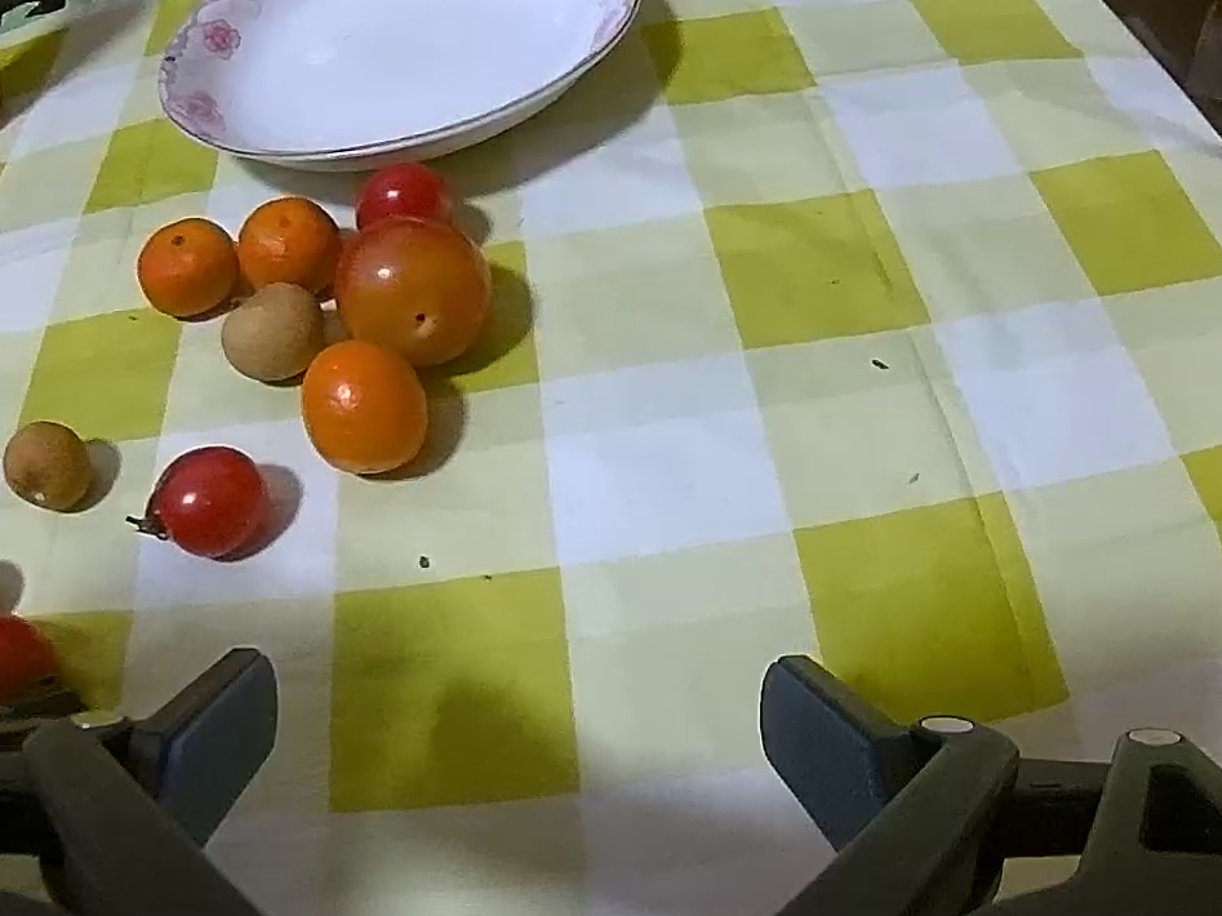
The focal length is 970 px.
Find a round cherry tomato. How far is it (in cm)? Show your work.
Position in the image: (209, 502)
Endpoints: (185, 549), (238, 450)
Apparent size = √((238 − 185)² + (549 − 450)²) = 112 px
Real size ≈ 2.8 cm
Depth = focal length × real size ÷ apparent size = 970 × 2.8 ÷ 112 = 24.2 cm
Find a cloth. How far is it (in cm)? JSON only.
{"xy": [905, 345], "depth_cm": 24.5}
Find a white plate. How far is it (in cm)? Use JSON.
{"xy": [417, 30], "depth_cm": 35.6}
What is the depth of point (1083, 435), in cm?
21.9
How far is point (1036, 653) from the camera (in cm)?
19.1
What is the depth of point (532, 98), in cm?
27.5
